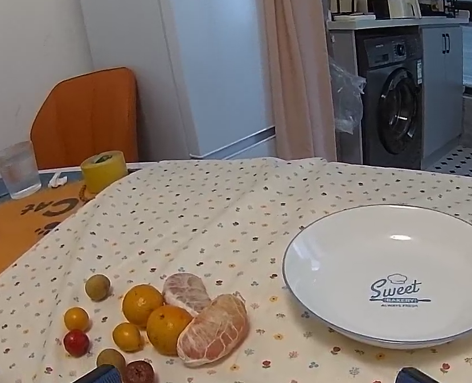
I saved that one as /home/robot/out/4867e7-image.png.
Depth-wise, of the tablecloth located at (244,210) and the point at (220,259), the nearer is the point at (220,259).
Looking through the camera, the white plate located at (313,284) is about 37.5 centimeters away.
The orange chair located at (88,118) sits 134.0 centimeters from the camera.
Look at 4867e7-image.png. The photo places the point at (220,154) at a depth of 130.2 centimeters.
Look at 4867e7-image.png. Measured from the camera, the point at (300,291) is 34.7 centimeters away.
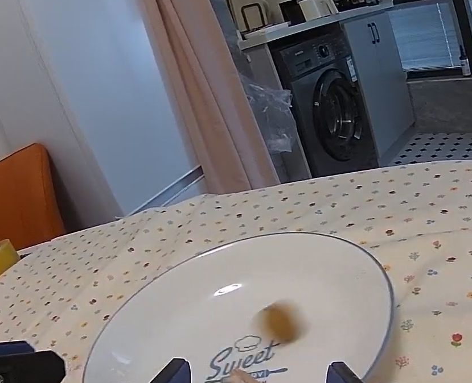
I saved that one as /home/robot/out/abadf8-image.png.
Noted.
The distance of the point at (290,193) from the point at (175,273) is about 21.3 centimeters.
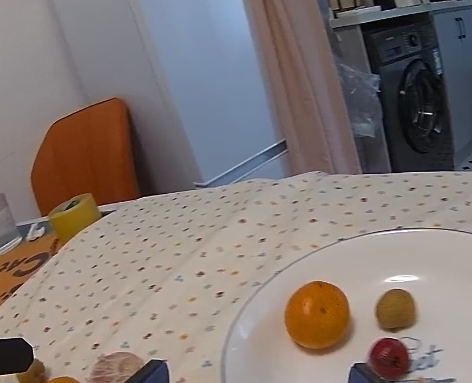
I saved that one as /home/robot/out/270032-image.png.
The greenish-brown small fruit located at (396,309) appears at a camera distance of 24.4 centimeters.
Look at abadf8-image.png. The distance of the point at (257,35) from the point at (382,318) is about 152.8 centimeters.
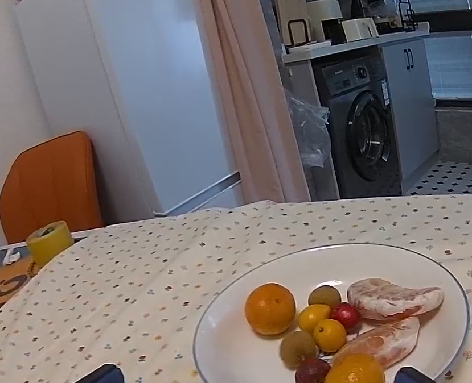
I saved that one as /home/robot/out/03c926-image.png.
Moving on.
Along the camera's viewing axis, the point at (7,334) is 46.6 centimeters out.
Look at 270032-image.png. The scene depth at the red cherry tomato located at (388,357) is 20.9 centimeters.
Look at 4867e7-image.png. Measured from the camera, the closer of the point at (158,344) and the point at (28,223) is the point at (158,344).
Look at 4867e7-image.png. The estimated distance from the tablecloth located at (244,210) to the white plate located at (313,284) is 19.7 centimeters.
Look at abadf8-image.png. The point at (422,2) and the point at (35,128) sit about 231.2 centimeters from each other.
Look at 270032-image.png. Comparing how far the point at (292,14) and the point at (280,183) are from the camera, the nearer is the point at (280,183).
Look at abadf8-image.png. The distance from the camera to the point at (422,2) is 231.2 centimeters.
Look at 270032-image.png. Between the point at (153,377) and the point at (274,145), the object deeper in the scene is the point at (274,145).
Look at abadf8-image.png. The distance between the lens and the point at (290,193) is 50.7 centimeters.
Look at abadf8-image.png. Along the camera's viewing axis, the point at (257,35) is 157.6 centimeters out.
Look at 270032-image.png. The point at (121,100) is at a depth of 123.5 centimeters.
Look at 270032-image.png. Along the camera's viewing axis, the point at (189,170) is 115.7 centimeters out.
